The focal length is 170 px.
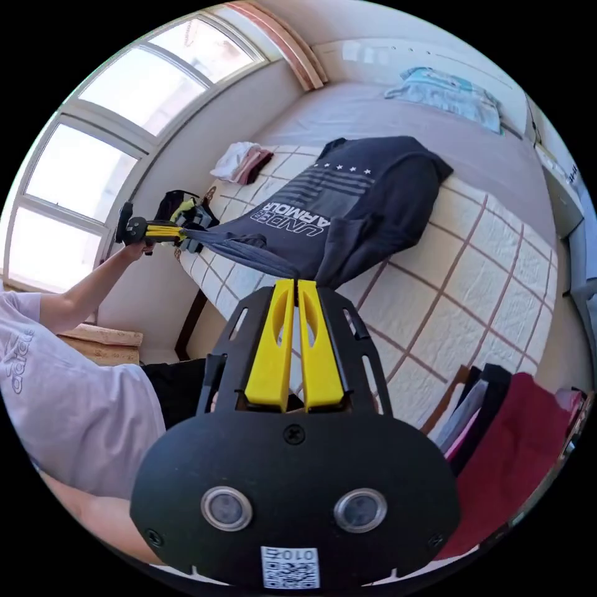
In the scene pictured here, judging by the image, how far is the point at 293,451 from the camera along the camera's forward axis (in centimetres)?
4.0
